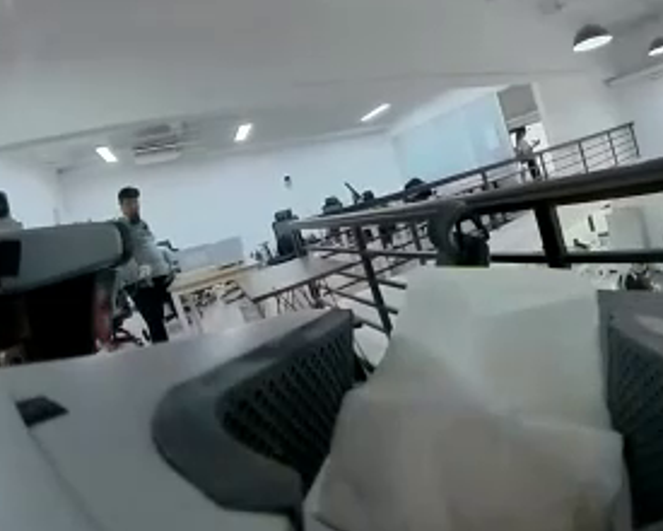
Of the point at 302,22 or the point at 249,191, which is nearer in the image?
the point at 302,22

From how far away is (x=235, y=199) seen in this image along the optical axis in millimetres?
8068

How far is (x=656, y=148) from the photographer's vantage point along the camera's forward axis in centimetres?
476.5

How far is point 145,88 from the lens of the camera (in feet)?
11.07

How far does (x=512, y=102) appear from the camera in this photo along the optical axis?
506.8 cm

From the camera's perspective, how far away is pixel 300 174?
25.304 ft

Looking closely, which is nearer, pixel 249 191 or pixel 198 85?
pixel 198 85

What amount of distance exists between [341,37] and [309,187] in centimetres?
407.5

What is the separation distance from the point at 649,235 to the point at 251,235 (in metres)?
9.07

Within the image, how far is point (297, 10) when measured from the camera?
3594 millimetres

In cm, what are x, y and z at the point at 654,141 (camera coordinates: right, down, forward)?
(595.4, -199.9, 474.2)

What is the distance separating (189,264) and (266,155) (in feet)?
14.50

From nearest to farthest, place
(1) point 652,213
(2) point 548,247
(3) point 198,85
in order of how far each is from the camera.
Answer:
(2) point 548,247 → (3) point 198,85 → (1) point 652,213

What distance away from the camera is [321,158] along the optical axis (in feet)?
24.98

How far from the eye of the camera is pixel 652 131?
4710 millimetres

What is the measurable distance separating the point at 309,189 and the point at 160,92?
14.748 feet

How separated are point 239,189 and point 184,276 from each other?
4.53m

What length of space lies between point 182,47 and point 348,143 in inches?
177.83

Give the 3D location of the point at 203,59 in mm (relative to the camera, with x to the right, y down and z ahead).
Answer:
(-1419, -1918, 3454)

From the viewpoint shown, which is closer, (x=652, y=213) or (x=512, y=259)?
(x=512, y=259)

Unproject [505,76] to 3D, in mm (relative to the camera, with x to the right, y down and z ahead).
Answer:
(2461, -2766, 4476)

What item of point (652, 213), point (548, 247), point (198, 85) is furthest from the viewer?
point (652, 213)

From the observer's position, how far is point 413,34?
4.00 meters
